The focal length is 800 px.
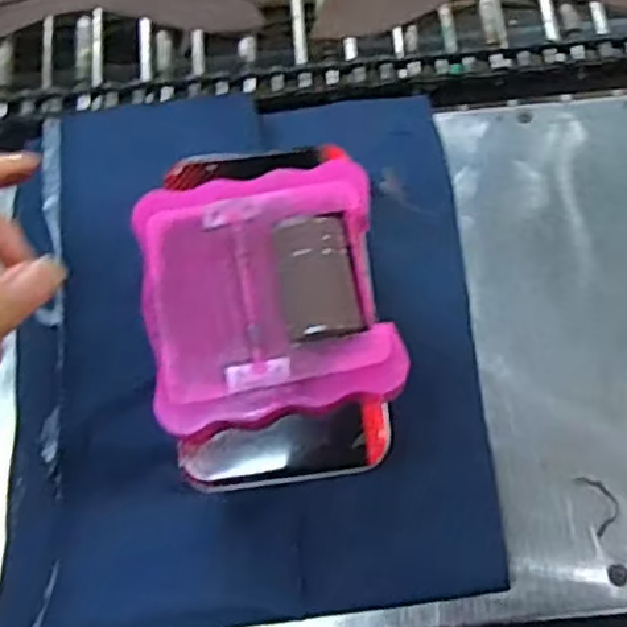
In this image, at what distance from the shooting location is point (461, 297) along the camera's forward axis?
47.8 centimetres

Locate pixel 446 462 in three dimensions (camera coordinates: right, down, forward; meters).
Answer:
(0.076, 0.079, 0.459)

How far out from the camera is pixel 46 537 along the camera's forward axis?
1.497 ft

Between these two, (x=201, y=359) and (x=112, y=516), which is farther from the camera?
(x=112, y=516)

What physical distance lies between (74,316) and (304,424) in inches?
6.76

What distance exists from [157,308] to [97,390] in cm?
13.9

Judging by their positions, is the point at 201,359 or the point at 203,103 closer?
the point at 201,359

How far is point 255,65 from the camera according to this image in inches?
21.29

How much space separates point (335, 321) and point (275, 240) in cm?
4.5

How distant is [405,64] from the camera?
21.07 inches

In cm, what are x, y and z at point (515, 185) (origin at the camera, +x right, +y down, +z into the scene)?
(12.8, -8.3, 49.0)

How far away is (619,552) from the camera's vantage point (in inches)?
17.70

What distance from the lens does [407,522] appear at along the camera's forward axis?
0.452 metres

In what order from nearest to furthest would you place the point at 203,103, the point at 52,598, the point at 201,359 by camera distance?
the point at 201,359
the point at 52,598
the point at 203,103

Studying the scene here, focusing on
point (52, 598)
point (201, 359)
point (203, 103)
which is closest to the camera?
point (201, 359)

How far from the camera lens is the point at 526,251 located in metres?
0.483

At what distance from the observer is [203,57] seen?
54.2 centimetres

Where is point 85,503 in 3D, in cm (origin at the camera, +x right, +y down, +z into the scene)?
(-12.2, 9.9, 46.1)

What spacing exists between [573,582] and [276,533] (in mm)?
162

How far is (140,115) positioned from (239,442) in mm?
235

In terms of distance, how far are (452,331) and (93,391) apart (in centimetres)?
20.8

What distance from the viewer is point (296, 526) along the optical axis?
45.2cm
